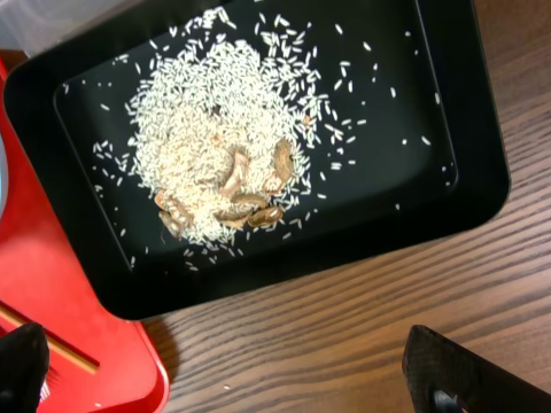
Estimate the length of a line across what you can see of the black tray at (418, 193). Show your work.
True size ≈ 27.2 cm
Edges: (44, 187), (485, 68)
Size in the image = √((485 - 44)² + (187 - 68)²) = 457 px
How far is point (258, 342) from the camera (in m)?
0.303
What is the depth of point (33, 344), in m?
0.089
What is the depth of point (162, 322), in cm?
31.3
